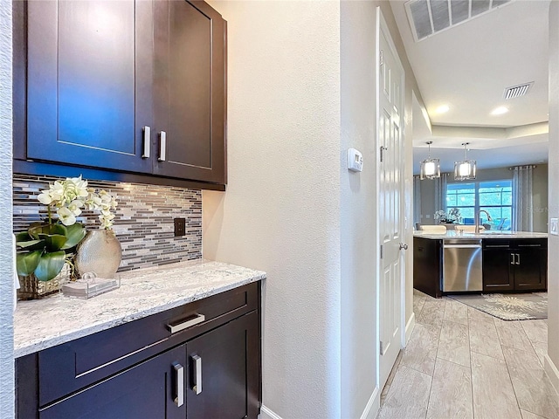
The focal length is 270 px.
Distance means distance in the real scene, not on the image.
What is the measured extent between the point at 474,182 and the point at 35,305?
10.6m

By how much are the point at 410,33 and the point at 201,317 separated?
2.72 m

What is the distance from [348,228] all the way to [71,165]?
1.14m

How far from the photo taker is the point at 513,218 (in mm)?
8031

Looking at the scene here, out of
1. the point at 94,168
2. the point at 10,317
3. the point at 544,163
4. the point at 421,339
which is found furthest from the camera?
the point at 544,163

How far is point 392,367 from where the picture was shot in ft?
6.88

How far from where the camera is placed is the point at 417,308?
3.41 meters

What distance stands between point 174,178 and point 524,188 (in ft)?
32.5

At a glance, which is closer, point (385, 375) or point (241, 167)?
point (241, 167)

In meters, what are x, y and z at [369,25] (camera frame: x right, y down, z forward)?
(0.51, -1.04, 1.54)

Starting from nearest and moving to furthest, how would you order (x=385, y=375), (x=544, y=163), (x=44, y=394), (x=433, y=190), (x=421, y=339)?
(x=44, y=394) < (x=385, y=375) < (x=421, y=339) < (x=544, y=163) < (x=433, y=190)

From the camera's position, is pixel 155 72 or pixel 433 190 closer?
pixel 155 72

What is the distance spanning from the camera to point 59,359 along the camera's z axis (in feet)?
2.43

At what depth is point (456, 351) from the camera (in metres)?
2.35

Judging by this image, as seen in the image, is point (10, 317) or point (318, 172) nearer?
point (10, 317)

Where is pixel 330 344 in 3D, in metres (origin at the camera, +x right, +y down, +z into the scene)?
(0.22, 0.59, 1.20)

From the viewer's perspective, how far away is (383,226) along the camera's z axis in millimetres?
1801

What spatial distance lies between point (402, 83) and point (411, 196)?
1.12m

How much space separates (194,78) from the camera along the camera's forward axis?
1.44 m

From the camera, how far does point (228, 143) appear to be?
1629mm

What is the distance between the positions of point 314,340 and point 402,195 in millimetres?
1700

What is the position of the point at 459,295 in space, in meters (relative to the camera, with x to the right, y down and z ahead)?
(2.61, 1.25, 3.95)

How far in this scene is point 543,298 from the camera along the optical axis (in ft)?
12.4
